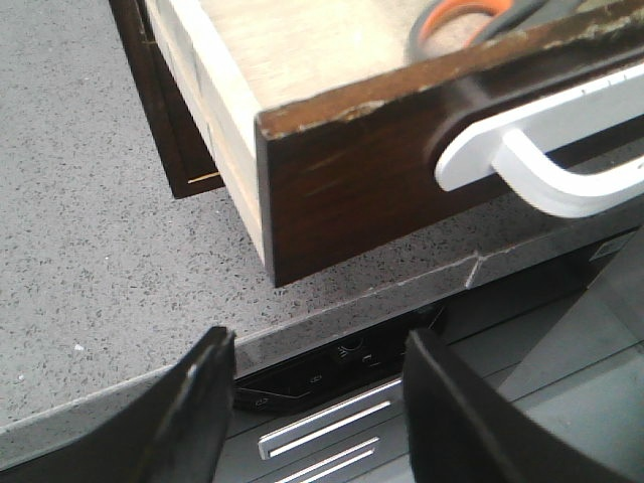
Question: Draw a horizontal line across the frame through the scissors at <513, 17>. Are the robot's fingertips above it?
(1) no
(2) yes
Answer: 1

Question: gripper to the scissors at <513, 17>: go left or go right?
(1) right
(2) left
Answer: 1

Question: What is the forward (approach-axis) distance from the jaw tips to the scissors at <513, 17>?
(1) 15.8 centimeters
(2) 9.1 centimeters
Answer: 1

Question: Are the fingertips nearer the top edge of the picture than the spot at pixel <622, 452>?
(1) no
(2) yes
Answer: 2

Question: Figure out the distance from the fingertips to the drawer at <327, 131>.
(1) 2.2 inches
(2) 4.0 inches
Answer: 1

